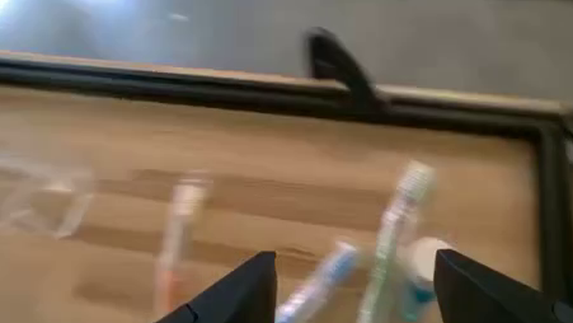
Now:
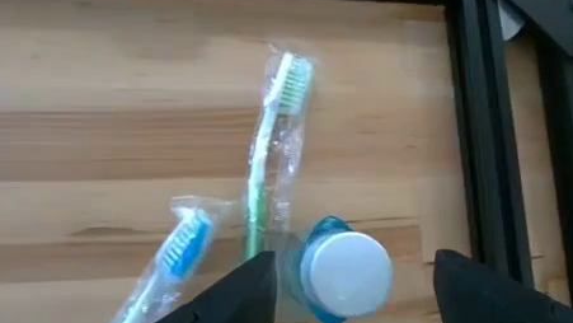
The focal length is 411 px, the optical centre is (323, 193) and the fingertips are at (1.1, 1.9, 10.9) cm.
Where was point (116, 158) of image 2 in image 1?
[308, 210]
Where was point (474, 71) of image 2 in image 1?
[550, 185]
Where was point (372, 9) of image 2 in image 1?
[480, 142]
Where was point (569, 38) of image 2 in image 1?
out of view
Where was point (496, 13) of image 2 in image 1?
[569, 149]
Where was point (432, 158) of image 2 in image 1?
[516, 240]
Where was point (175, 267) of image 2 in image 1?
[328, 277]
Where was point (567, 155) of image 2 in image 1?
out of view
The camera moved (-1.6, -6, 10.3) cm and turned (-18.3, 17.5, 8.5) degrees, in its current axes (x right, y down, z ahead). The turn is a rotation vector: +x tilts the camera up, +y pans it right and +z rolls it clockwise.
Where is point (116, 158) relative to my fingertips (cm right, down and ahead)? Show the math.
Same point in image 1: (308, 210)
Lens distortion: small
Without the rotation = (308, 210) rotated by (18.3, -17.5, -8.5) degrees = (165, 84)
Disparity in y = 84 − 158 = -74 px
Pixels from centre = 84 − 193 = -109 px
Depth = (focal length × move down − pixels from centre × move ahead) / disparity = (411 × (-6) − (-109) × 10.3) / (-74) = (-2466 − (-1122.7)) / (-74) = -1343.3 / (-74) = 18.2 cm
Right of the camera = (x − centre x) × depth / focal length = (116 − 323) × 18.2 / 411 = -9.2 cm
Down from the camera = (y − centre y) × depth / focal length = (158 − 193) × 18.2 / 411 = -1.5 cm
Offset = (right, down, depth) − fingertips = (-9.2, -1.5, 18.2) − (1.1, 1.9, 10.9) = (-10.3, -3.4, 7.3) cm
If I closed now, would that point be between the fingertips? no
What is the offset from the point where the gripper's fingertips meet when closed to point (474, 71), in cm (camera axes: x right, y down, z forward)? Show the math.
Same point in image 1: (550, 185)
Lens distortion: small
Without the rotation = (550, 185) rotated by (18.3, -17.5, -8.5) degrees = (402, 32)
Disparity in x = 402 − 474 = -72 px
Pixels from centre = 402 − 323 = 79 px
Depth = (focal length × move right − pixels from centre × move ahead) / disparity = (411 × (-1.6) − 79 × 10.3) / (-72) = (-657.6 − 813.7) / (-72) = -1471.3 / (-72) = 20.4 cm
Right of the camera = (x − centre x) × depth / focal length = (474 − 323) × 20.4 / 411 = 7.5 cm
Down from the camera = (y − centre y) × depth / focal length = (71 − 193) × 20.4 / 411 = -6.1 cm
Offset = (right, down, depth) − fingertips = (7.5, -6.1, 20.4) − (1.1, 1.9, 10.9) = (6.4, -8.0, 9.5) cm
If I closed now, would that point be between the fingertips? no
